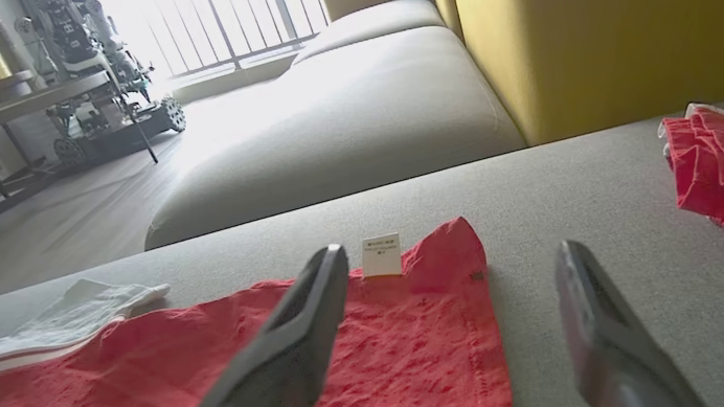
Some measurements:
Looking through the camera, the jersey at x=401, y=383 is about 25.9 cm away.
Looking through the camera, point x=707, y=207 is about 25.3 cm away.
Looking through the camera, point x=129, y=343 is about 35.9 cm away.
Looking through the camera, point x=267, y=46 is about 411.3 cm away.
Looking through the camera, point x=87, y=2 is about 295.8 cm away.
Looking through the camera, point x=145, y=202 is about 214.9 cm away.
